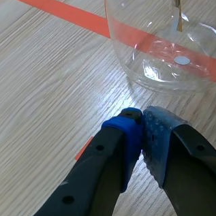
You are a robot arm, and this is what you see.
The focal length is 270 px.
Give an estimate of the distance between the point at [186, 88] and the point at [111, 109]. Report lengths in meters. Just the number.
0.057
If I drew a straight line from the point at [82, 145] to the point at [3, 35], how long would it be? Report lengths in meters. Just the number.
0.176
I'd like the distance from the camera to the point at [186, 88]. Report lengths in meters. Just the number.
0.189
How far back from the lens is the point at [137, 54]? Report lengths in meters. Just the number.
0.220
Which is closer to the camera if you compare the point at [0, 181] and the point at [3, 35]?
point at [0, 181]
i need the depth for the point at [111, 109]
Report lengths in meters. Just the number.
0.199
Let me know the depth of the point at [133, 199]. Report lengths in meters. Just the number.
0.158
